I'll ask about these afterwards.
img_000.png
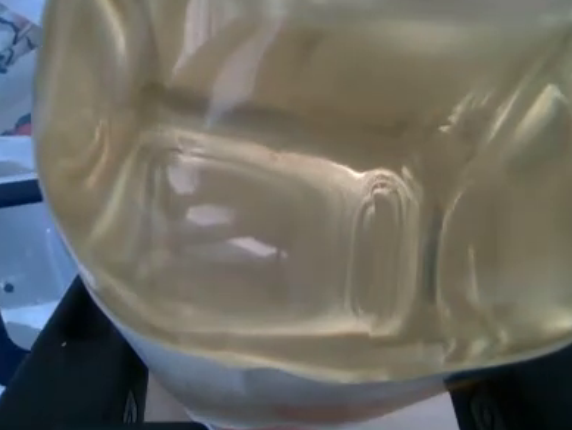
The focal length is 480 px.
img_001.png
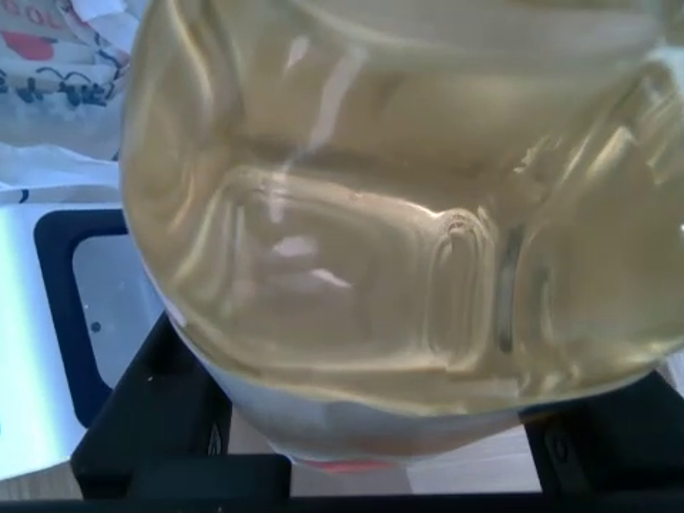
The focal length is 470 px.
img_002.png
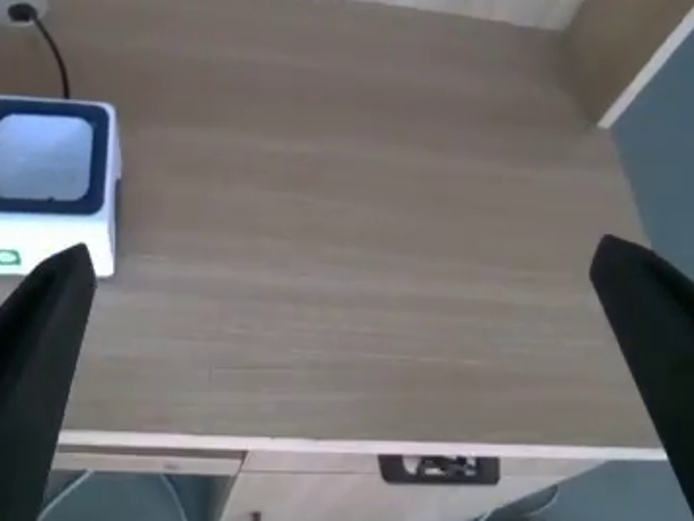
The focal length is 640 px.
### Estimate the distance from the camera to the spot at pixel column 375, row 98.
62.8 cm

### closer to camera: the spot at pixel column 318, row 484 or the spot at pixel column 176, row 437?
the spot at pixel column 176, row 437

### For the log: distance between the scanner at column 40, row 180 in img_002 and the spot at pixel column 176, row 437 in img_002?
19.8 cm

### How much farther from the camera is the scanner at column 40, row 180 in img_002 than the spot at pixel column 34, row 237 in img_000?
20.2 cm

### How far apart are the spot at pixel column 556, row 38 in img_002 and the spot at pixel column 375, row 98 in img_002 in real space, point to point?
26.4 cm

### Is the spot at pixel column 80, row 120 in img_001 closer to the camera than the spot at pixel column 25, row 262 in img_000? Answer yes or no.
no

